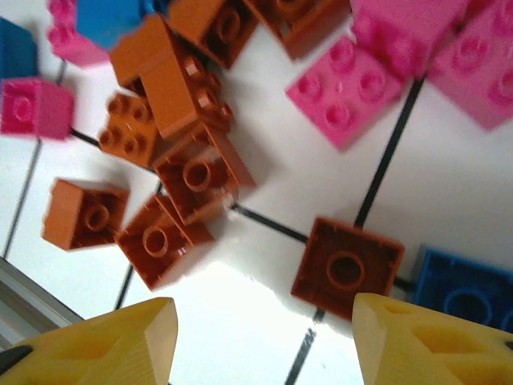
Prompt: What's the move from fingertips to the pink brick seen at column 346, row 88, per gripper axis? Answer in a sentence.
Response: It's 3.2 centimetres to the right, 5.6 centimetres up and 5.6 centimetres forward.

Prompt: With a tolerance of 4 centimetres, is the gripper pointed at the orange-brown brick seen at column 86, row 210?
Response: No

Prompt: Which way should the end effector shift to line up with the blue brick seen at column 458, row 286, left or right? Answer in a sentence.
Response: I'd say right.

